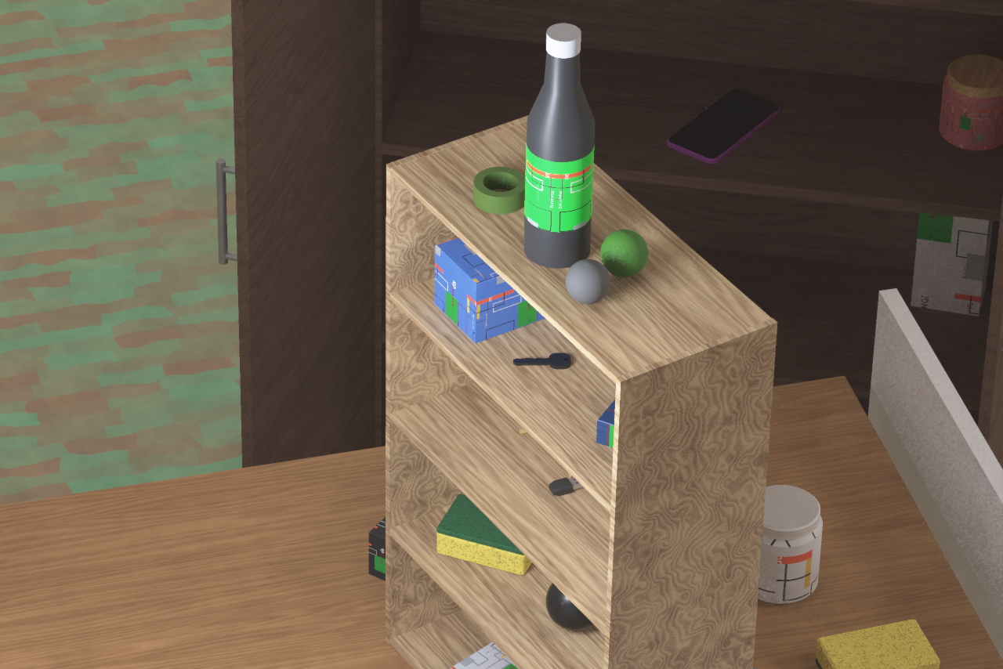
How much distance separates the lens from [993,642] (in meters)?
4.352

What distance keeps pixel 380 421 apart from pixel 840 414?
1104mm

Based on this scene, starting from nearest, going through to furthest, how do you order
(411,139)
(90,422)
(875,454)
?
(875,454) < (411,139) < (90,422)

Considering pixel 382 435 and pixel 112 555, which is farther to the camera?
pixel 382 435

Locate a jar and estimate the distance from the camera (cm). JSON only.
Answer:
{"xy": [789, 545], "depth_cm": 423.1}

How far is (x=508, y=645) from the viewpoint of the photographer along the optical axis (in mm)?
3995

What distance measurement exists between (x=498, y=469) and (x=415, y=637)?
31.1 centimetres

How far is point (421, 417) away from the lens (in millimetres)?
4042

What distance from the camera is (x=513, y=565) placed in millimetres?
4072

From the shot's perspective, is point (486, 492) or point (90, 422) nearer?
point (486, 492)

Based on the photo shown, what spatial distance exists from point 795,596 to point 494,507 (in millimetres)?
469

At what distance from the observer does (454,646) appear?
4.211 m

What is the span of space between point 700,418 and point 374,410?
1.826 metres

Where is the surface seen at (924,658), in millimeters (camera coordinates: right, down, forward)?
(421, 322, 4171)

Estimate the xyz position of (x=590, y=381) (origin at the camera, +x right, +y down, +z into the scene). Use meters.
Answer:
(0.082, 0.044, 3.856)

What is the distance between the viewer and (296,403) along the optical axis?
5.163m

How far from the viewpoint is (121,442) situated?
18.803 feet

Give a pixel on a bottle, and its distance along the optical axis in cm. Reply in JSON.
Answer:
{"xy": [559, 158], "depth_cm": 368.1}

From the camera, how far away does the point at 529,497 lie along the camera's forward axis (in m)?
3.947
